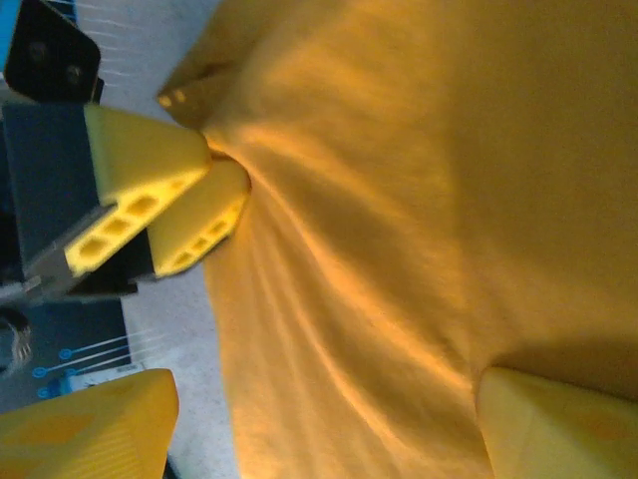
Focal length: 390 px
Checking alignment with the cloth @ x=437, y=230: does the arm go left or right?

Right, no doubt.

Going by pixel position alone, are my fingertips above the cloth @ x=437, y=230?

No.

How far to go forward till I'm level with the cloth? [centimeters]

I'd say 3 cm.

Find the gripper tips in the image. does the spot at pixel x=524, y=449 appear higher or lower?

The spot at pixel x=524, y=449 is lower in the image.

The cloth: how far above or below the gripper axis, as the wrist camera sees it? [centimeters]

It's 3 cm up.

